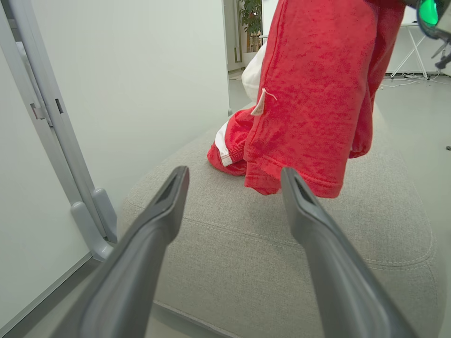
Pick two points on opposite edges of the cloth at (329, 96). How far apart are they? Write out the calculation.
Real size ≈ 11.3 cm
Edge pixels: (262, 65), (371, 116)
Apparent size = √((371 - 262)² + (116 - 65)²) = 120 px
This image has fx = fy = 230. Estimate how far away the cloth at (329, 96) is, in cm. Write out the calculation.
Distance from the camera = focal length · real size / apparent size = 230 · 11.3 / 120 = 21.7 cm
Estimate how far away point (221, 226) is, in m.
0.346
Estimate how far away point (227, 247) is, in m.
0.333
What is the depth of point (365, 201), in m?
0.332
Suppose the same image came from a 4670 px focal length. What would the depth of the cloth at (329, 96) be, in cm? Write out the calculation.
Distance from the camera = focal length · real size / apparent size = 4670 · 11.3 / 120 = 439.8 cm
